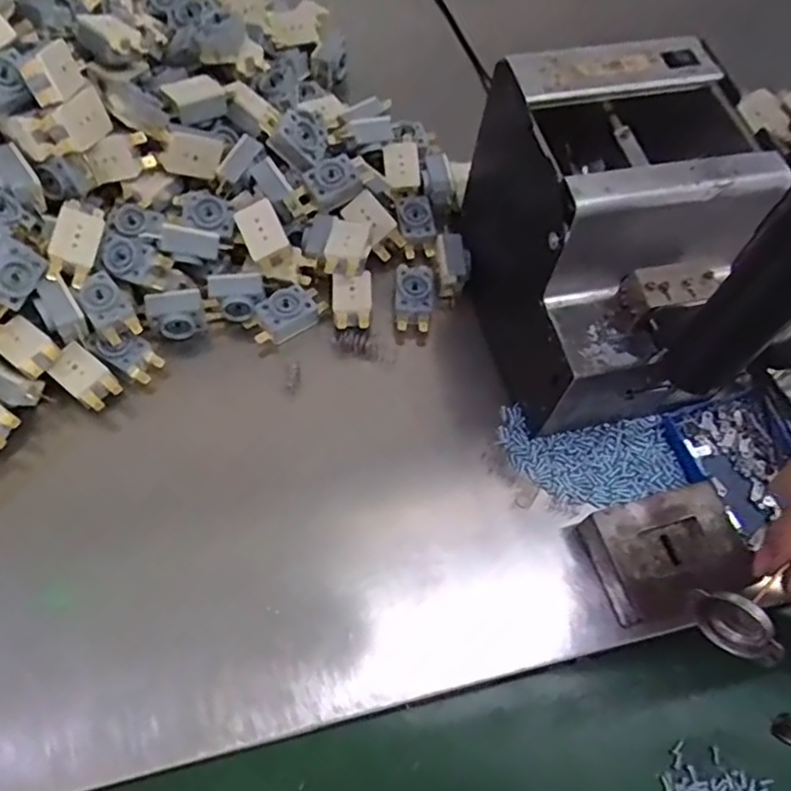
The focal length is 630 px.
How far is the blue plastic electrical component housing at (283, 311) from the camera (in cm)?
43.4
